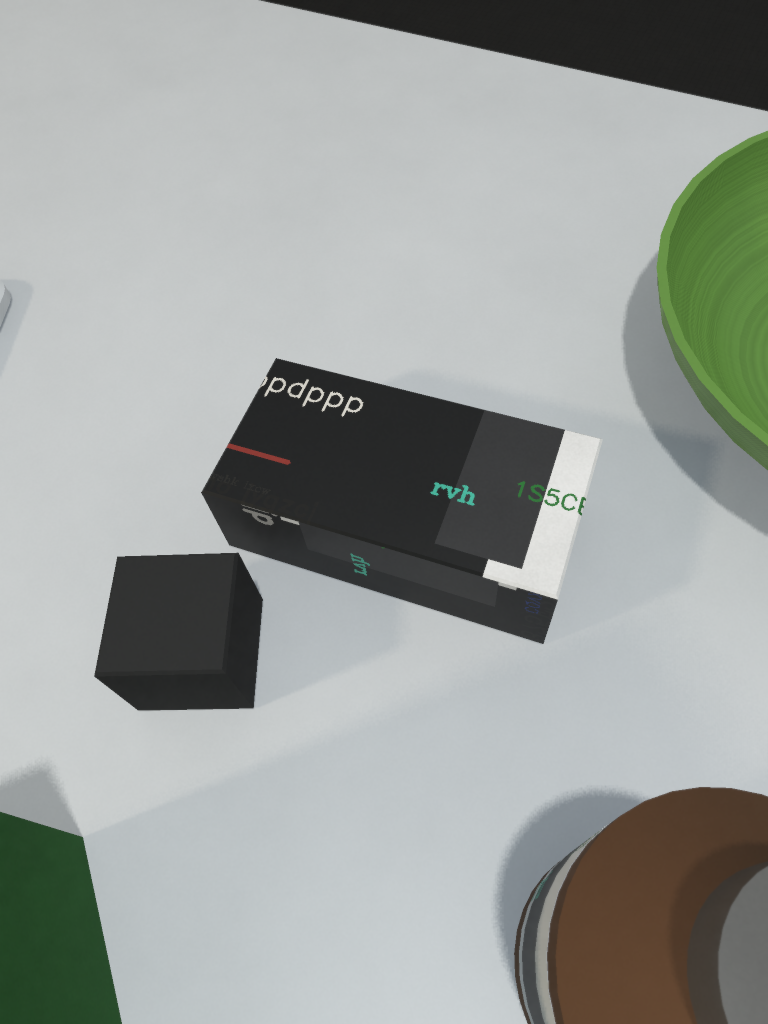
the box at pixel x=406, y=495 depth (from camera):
8.5 in
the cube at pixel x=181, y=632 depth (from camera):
7.9 in
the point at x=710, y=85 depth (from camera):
64.2 in
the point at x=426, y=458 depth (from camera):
8.7 in
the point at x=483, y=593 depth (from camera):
8.3 in
